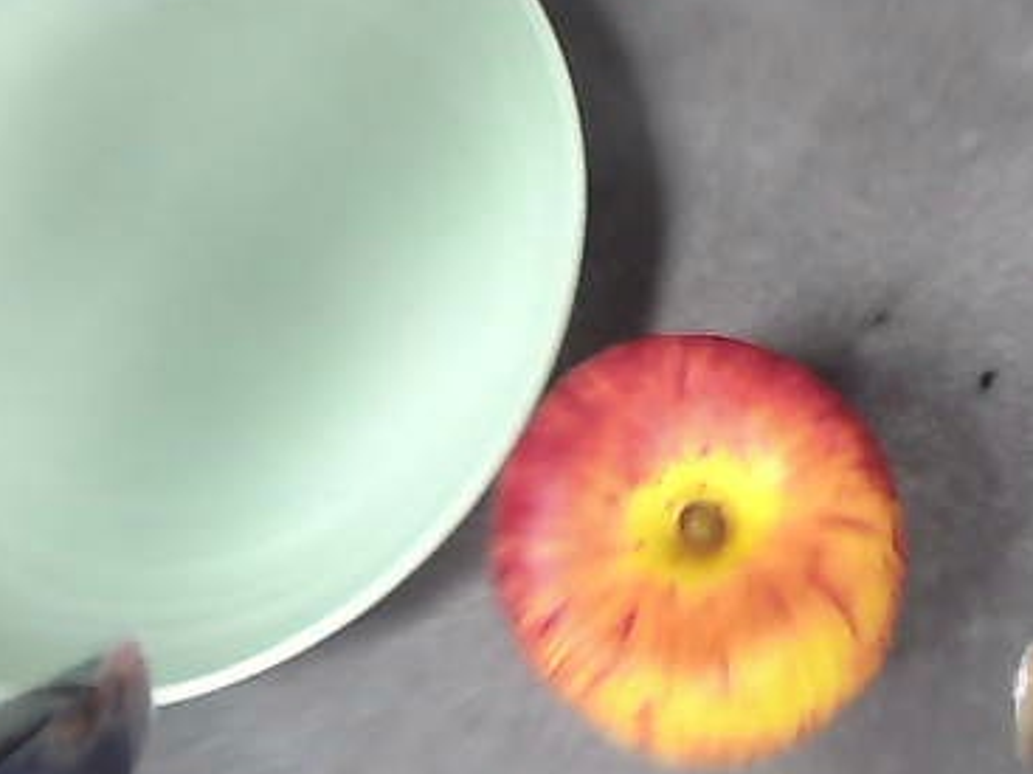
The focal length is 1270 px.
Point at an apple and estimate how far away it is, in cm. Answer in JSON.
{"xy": [699, 516], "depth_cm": 19.6}
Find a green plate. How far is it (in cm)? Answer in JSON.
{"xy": [142, 285], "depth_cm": 29.8}
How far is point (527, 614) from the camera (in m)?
0.199
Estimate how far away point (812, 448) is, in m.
0.195
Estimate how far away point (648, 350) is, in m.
0.206
